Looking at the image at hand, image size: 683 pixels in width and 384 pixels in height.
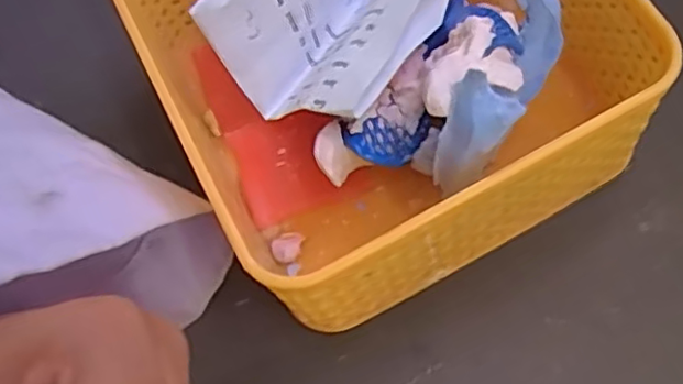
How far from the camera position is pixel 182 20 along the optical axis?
258 mm

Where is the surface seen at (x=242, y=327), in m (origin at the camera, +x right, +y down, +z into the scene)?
(-0.030, 0.043, 0.231)

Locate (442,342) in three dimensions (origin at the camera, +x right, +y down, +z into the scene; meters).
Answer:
(0.033, 0.048, 0.218)

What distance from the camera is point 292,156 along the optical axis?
9.21 inches

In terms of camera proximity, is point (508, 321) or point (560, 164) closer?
point (560, 164)

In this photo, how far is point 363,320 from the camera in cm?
21.9

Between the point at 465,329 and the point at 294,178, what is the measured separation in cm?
7.4

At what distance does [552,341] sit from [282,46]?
5.07 inches

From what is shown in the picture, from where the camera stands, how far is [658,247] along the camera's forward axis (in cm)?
21.9

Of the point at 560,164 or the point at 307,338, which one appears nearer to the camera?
the point at 560,164

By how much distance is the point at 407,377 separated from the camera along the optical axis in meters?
0.216

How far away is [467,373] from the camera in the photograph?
0.701ft

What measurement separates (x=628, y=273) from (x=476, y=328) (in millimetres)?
53

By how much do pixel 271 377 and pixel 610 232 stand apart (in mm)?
119

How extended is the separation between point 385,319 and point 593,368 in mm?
67

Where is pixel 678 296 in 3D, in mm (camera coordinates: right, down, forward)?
(109, 34, 212)

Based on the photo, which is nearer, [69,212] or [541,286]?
[69,212]

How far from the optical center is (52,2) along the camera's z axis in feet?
1.235

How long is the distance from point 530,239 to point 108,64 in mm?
270

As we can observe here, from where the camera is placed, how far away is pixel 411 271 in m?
0.201

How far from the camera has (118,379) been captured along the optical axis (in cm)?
13.3
